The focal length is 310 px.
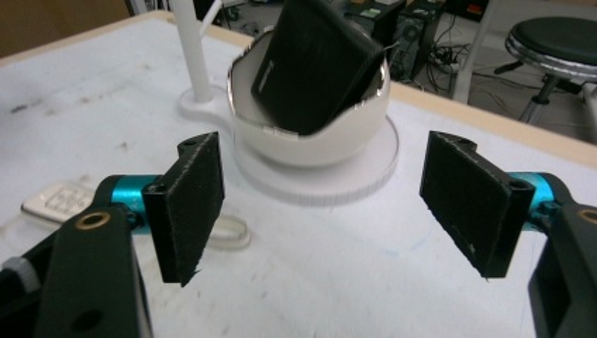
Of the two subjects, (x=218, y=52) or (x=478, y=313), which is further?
(x=218, y=52)

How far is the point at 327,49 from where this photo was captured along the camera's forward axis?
0.219 m

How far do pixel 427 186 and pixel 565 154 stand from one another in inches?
12.19

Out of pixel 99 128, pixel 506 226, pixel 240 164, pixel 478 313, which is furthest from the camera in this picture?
pixel 99 128

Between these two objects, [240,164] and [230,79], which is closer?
[230,79]

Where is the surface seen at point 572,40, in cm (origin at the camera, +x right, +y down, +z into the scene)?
(70.8, -33.2, 78.7)

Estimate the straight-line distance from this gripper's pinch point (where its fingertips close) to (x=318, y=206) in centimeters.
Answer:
14.8

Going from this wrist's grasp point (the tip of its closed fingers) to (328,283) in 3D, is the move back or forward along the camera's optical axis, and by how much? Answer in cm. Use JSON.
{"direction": "forward", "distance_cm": 9.9}

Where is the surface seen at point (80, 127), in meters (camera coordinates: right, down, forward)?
(-0.242, -0.046, 0.338)

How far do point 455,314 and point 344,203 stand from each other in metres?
0.110

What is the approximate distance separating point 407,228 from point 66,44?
61.0cm

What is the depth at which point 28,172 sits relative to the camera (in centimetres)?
28.9

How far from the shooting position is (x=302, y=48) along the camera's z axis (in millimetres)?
236

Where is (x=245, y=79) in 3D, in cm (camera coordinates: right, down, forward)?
(-4.8, -8.2, 28.2)

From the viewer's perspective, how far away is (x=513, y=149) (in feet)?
1.018

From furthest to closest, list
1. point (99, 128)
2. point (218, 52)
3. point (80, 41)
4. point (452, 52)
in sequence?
point (452, 52) → point (80, 41) → point (218, 52) → point (99, 128)

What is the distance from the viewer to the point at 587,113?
143.0cm

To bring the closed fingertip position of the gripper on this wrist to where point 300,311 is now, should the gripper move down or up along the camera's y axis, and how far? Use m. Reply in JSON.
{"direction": "down", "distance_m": 0.087}

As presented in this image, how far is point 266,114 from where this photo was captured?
0.280 meters

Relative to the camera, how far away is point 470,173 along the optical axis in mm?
87

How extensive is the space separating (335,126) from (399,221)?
0.099m

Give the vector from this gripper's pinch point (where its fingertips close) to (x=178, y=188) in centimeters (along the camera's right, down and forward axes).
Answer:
(-3.9, -0.2, -3.5)

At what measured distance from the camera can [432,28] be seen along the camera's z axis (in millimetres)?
1580

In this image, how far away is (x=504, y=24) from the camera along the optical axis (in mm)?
1438

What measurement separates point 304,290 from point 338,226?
60mm

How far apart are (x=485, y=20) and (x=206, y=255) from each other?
1687 mm

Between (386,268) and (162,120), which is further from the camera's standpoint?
(162,120)
